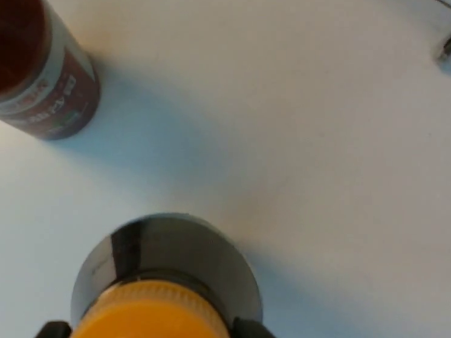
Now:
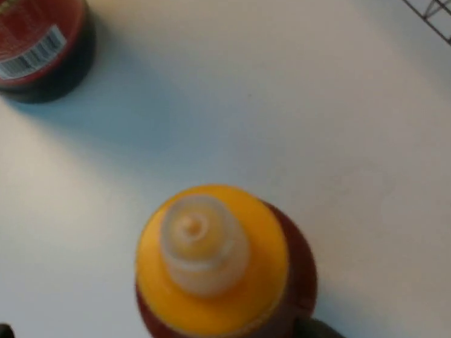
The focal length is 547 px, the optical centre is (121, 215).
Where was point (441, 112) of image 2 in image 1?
out of view
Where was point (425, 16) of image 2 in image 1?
out of view
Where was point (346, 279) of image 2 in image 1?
[134, 53]
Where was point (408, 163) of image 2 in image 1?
out of view
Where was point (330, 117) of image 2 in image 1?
out of view
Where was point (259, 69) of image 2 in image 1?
out of view
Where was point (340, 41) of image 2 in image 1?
out of view
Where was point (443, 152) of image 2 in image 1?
out of view
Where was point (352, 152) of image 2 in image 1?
out of view
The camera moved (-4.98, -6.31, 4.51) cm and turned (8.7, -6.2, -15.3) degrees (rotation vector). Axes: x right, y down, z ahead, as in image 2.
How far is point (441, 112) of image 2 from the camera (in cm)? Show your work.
Match in image 1: out of view, so can't triangulate
Depth ≈ 26.6 cm
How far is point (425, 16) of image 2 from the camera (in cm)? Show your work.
Match in image 1: out of view, so can't triangulate
Depth ≈ 27.8 cm
